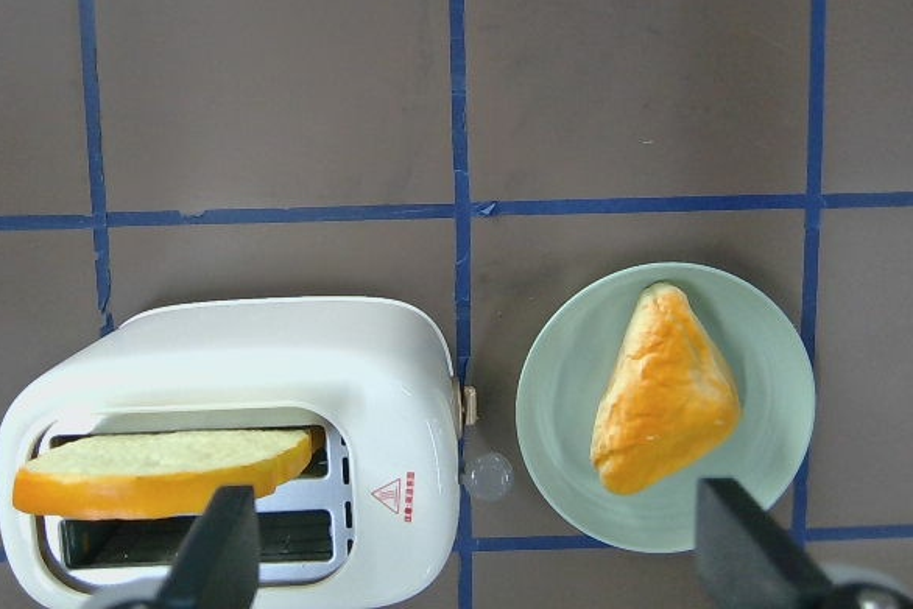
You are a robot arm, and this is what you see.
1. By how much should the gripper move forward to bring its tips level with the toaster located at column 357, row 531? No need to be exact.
Around 17 centimeters
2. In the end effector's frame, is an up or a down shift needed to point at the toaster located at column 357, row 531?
Down
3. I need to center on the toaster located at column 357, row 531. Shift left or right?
Left
